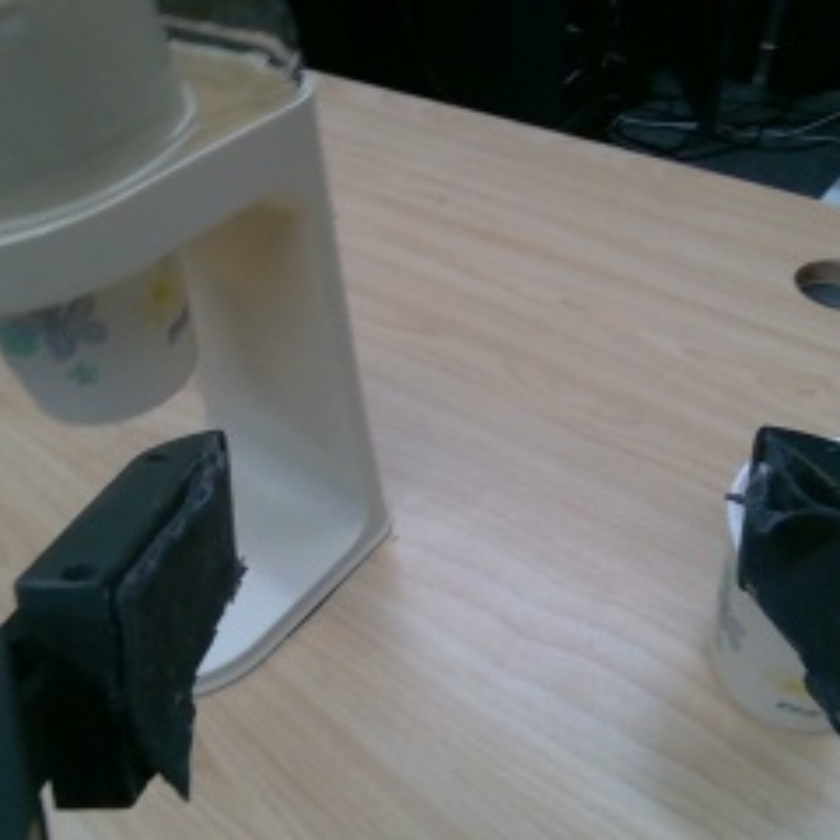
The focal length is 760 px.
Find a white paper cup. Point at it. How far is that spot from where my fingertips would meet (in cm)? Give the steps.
Where the fingertips would meet: at (482, 464), depth ≈ 11.2 cm
White paper cup: at (96, 351), depth ≈ 20.7 cm
Forward = object depth - fingertip depth = 20.7 - 11.2 = 9.5 cm
Right of the fingertips ≈ -9.8 cm
Down from the fingertips ≈ -2.5 cm
Distance = √(forward² + right² + down²) = √(9.5² + (-9.8)² + (-2.5)²) = 13.9 cm
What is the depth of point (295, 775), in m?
0.259
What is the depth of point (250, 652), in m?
0.282
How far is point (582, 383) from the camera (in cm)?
38.6
